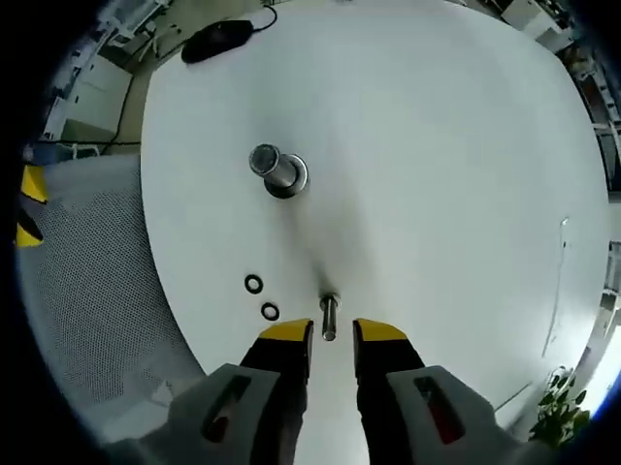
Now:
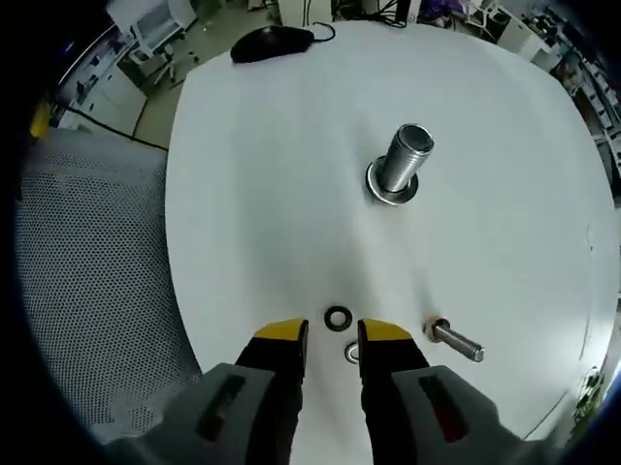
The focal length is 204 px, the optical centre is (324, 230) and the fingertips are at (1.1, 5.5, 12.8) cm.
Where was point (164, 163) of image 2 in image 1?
[138, 163]
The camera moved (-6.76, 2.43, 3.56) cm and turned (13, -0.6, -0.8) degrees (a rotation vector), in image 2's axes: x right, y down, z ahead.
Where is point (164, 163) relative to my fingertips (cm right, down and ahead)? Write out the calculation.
Same point in image 1: (138, 163)
Lens distortion: too large to triangulate
Estimated depth: about 17.2 cm
Right of the camera: about -18.4 cm
Down from the camera: about -7.8 cm
From the fingertips = (right, down, depth) - fingertips = (-18.4, -7.8, 17.2) - (1.1, 5.5, 12.8) = (-19.5, -13.3, 4.4) cm
Between the fingers? no
